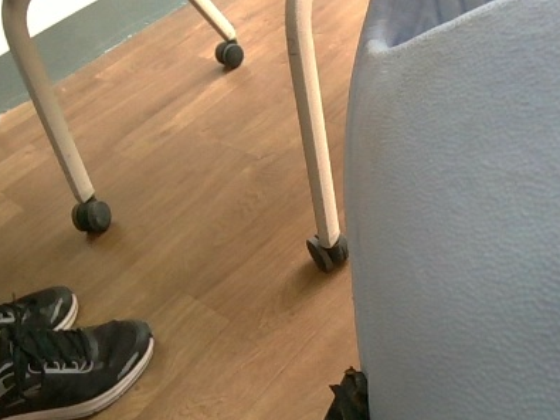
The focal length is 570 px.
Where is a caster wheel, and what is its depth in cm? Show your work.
Position in the image: (90, 214)
Edges: (73, 214), (111, 214)
Apparent size = 111 - 73 = 38 px
True size ≈ 5.6 cm
Distance from the camera = focal length · true size / apparent size = 570 · 5.6 / 38 = 84.0 cm
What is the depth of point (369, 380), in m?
0.078
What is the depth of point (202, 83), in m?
1.189
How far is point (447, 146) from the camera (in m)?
0.067
